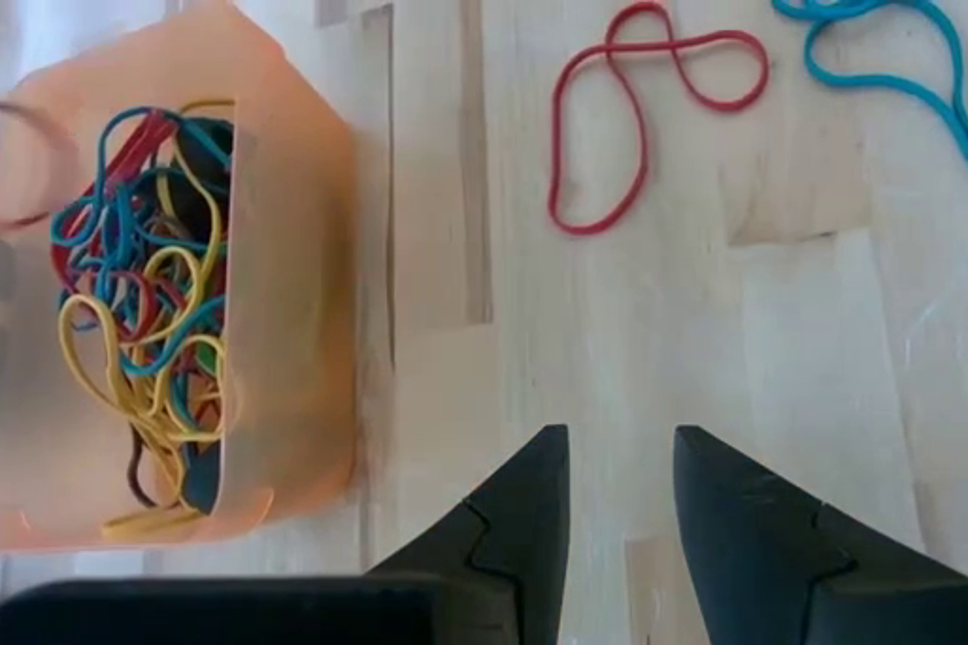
The side-to-side move that centers the gripper on the orange translucent bin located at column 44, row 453 is 21.8 centimeters to the left.
Aiming the end effector at the orange translucent bin requires, in the camera image, a move down.
Measured along the approach axis, the fingertips are short of the orange translucent bin by 11.3 centimeters.
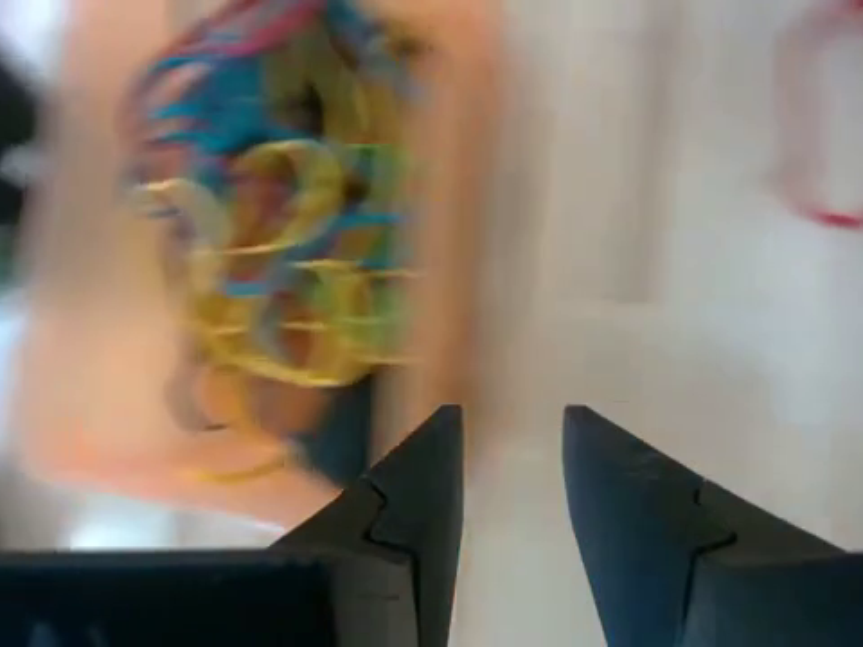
The side-to-side move that centers the gripper on the orange translucent bin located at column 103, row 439 is 15.6 centimeters to the left.
Aiming the end effector at the orange translucent bin requires, in the camera image, a move down.
Measured along the approach axis, the fingertips are short of the orange translucent bin by 10.8 centimeters.
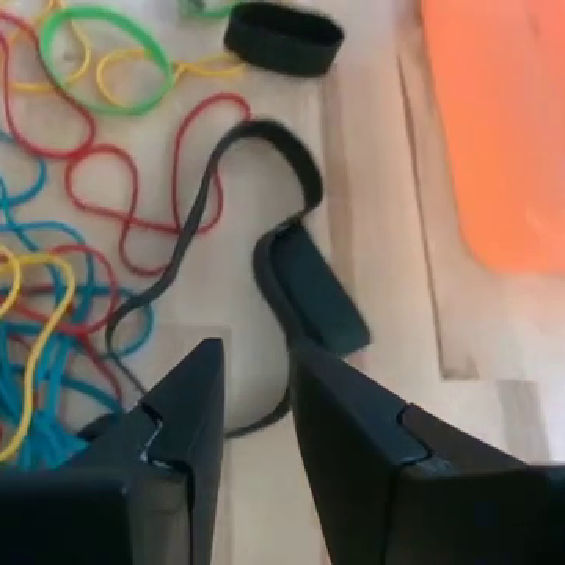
The side-to-side move that centers the gripper on the translucent orange bin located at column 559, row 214 is 10.5 centimeters to the right.
Aiming the end effector at the translucent orange bin requires, in the camera image, a move up.
Measured along the approach axis, the fingertips are short of the translucent orange bin by 7.5 centimeters.
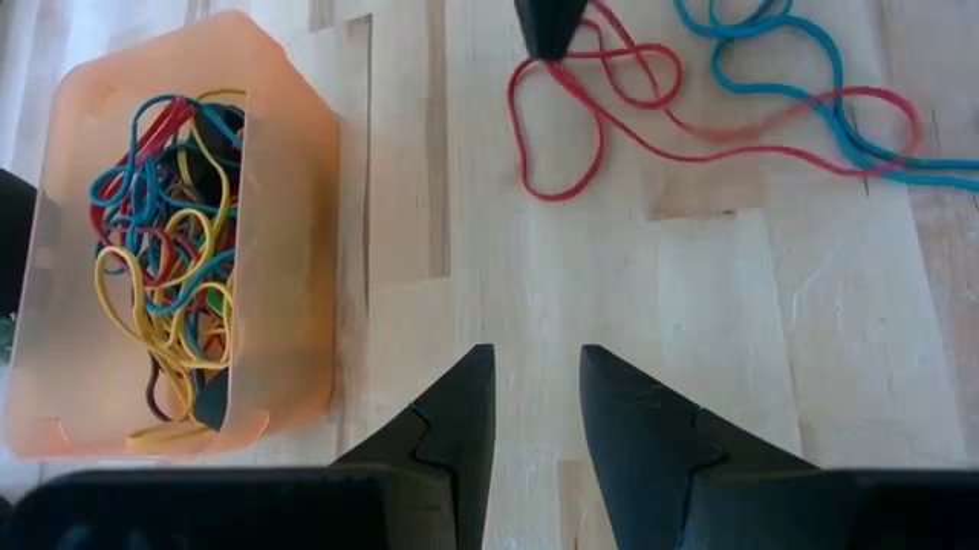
The side-to-side move that centers the gripper on the orange translucent bin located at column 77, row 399 is 20.9 centimeters to the left.
Aiming the end effector at the orange translucent bin requires, in the camera image, a move down.
Measured along the approach axis, the fingertips are short of the orange translucent bin by 10.2 centimeters.
